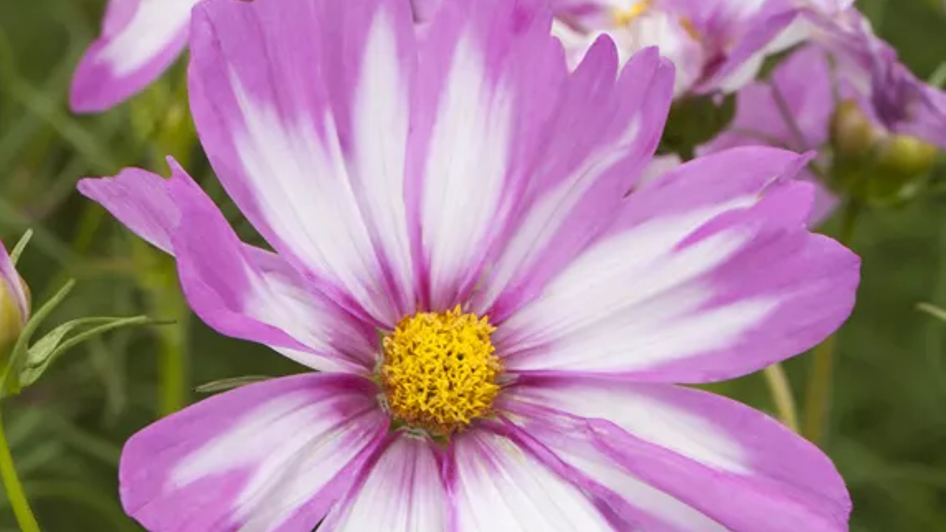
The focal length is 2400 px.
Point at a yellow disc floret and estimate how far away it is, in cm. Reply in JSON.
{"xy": [439, 370], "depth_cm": 22.5}
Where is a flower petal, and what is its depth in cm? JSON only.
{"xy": [317, 118], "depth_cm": 22.5}
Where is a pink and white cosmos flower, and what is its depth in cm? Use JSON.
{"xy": [471, 341], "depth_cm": 22.7}
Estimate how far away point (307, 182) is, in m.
0.226
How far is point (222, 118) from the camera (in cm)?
21.8
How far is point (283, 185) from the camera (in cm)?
22.4
